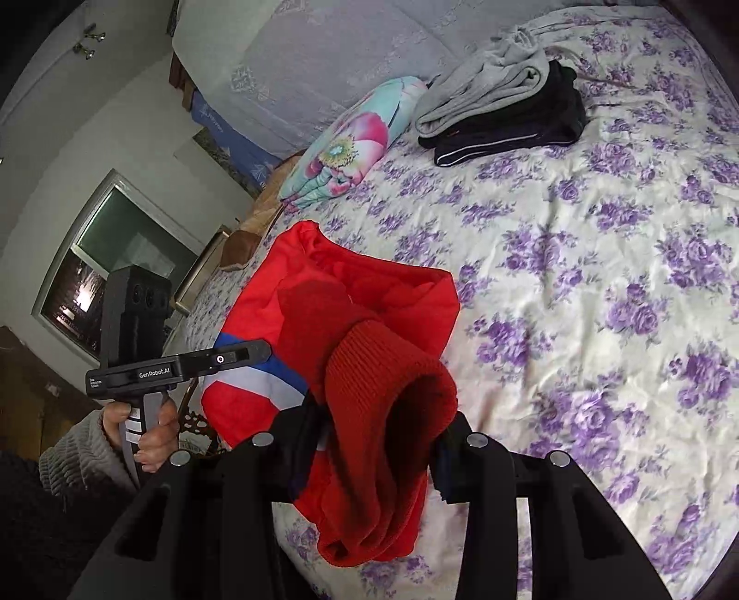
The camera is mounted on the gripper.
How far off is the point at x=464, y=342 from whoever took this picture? 21.5 centimetres
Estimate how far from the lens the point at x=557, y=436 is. 13.2 centimetres
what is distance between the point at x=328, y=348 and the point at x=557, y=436 14.4 centimetres
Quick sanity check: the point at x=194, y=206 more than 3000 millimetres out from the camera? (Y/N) N
